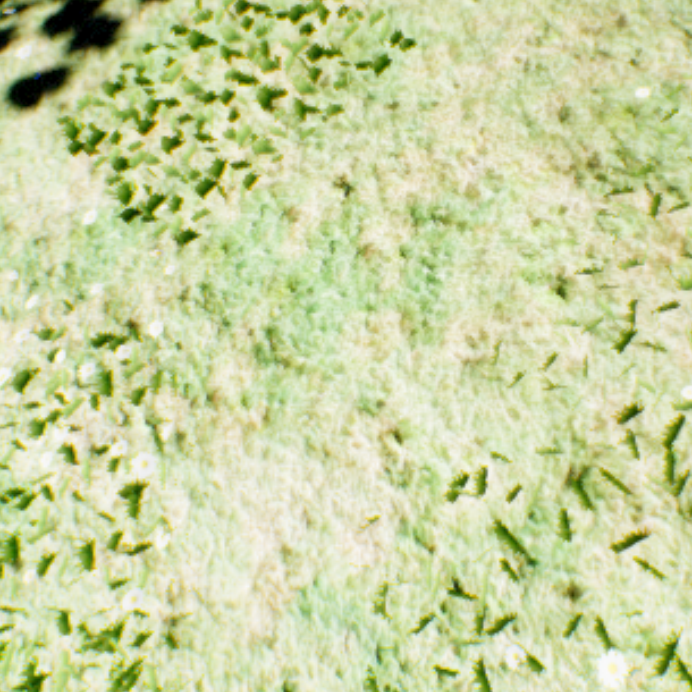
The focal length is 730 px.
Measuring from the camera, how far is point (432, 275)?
8.86 feet

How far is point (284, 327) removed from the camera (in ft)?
9.40

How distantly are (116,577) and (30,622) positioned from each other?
0.38m

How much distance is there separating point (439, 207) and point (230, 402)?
3.60 ft

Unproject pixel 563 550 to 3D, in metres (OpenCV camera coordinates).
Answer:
(0.65, 0.59, 2.17)

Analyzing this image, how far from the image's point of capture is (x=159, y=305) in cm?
327

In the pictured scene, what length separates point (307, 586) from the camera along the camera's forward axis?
2521 millimetres

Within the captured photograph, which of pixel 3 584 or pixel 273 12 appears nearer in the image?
pixel 3 584

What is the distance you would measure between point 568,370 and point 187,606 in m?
1.55

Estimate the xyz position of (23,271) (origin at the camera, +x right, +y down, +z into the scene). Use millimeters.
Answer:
(-1588, -401, 3814)

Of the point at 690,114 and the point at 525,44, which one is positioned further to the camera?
the point at 525,44

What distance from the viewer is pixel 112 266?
11.6 feet

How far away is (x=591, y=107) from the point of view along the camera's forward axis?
2.70 meters

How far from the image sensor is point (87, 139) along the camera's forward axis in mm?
3973

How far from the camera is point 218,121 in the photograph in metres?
3.65

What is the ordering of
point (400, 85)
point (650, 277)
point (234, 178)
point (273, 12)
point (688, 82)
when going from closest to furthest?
point (650, 277)
point (688, 82)
point (400, 85)
point (234, 178)
point (273, 12)

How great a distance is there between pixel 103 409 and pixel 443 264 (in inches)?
61.5

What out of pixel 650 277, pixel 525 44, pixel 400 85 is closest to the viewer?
pixel 650 277

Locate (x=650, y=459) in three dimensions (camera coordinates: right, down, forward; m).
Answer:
(0.91, 0.33, 2.14)

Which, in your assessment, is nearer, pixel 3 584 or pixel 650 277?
pixel 650 277

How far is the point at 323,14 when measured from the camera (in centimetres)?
360

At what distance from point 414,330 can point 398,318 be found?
0.26ft

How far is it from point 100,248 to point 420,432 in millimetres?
1983
